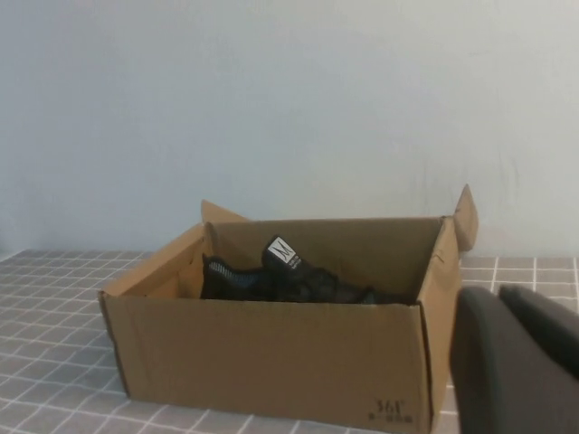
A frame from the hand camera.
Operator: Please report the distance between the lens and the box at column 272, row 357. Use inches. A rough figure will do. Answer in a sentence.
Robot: Seen from the camera, the box at column 272, row 357 lies at a depth of 19 inches.
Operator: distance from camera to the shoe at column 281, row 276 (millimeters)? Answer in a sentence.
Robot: The shoe at column 281, row 276 has a depth from the camera of 608 millimeters.
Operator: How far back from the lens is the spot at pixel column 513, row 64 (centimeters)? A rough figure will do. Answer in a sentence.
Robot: The spot at pixel column 513, row 64 is at a depth of 68 centimeters.
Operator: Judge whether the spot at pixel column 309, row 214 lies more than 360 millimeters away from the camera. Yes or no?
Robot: yes
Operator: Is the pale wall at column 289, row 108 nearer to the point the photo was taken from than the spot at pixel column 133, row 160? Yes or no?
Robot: yes
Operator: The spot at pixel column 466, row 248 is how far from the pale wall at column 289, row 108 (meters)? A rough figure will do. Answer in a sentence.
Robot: The straight-line distance between the pale wall at column 289, row 108 and the spot at pixel column 466, row 248 is 0.32 meters.
